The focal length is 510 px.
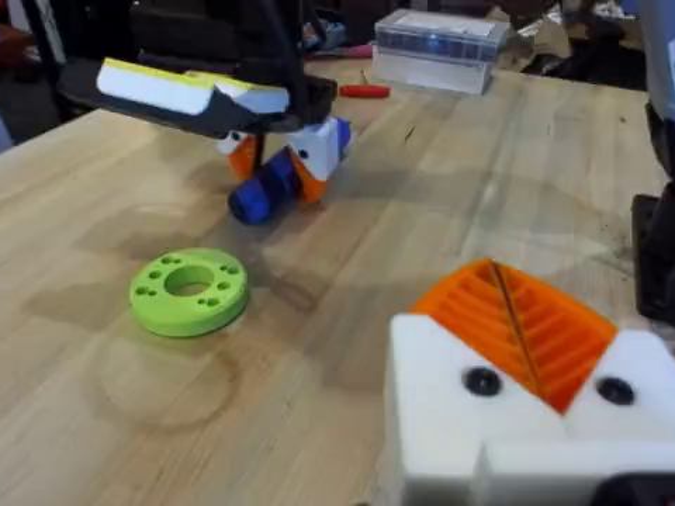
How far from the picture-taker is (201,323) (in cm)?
38.0

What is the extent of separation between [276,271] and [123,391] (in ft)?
0.507

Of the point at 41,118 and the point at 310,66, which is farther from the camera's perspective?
the point at 41,118

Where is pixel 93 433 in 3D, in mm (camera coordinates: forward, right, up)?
(324, -150, -111)

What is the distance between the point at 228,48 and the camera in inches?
27.14

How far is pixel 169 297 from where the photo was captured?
39.3 cm

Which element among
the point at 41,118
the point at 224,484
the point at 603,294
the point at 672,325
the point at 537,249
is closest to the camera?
the point at 224,484

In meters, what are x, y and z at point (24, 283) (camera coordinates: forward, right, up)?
(0.438, -0.257, -0.025)

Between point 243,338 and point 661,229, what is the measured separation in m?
0.368

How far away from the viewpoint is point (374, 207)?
53.6cm

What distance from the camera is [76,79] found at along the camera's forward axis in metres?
0.359

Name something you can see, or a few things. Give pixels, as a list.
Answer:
- white holder (435, 408)

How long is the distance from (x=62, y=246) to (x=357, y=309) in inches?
10.96

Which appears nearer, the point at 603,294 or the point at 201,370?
the point at 201,370

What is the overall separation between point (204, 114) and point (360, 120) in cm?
39.3

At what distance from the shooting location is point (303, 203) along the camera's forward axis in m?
0.540

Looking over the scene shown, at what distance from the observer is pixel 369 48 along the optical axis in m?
0.962

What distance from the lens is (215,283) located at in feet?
1.333
